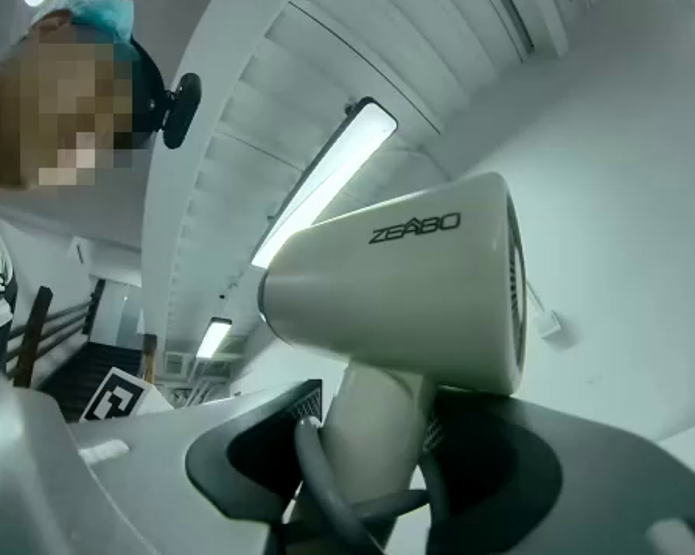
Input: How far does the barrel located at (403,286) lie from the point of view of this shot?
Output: It's roughly 8.2 centimeters from the lens.
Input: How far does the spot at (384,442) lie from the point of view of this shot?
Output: It's roughly 8.0 centimeters from the lens.
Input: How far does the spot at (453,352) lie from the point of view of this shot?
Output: It's roughly 7.2 centimeters from the lens.
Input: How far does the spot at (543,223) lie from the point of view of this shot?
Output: It's roughly 58.1 centimeters from the lens.
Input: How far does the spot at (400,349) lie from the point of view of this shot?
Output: It's roughly 8.4 centimeters from the lens.
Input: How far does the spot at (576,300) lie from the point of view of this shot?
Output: It's roughly 47.0 centimeters from the lens.
